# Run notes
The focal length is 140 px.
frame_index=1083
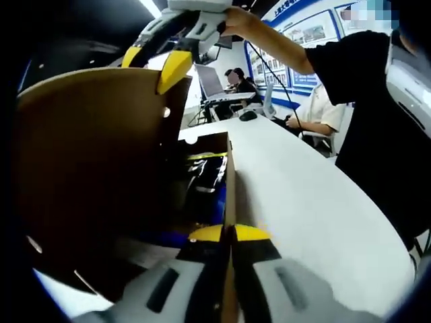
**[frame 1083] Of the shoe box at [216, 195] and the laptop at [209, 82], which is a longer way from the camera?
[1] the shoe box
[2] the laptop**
[2]

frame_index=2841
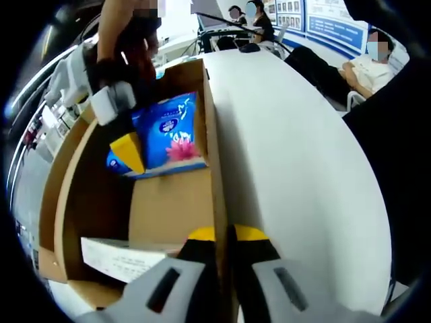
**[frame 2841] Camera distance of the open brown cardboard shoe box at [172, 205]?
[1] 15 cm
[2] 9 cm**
[1]

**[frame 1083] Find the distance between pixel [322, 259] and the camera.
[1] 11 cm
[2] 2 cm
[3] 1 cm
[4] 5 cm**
[1]

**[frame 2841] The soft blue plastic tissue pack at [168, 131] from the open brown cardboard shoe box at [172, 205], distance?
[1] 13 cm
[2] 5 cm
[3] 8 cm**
[3]

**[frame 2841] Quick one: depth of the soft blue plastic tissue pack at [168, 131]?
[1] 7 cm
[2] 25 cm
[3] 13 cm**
[3]

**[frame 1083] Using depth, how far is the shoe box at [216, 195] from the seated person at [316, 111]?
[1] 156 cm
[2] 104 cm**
[2]

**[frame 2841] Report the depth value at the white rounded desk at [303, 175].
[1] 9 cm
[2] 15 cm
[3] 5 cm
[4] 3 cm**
[2]

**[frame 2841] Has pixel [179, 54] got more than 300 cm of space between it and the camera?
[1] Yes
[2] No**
[2]

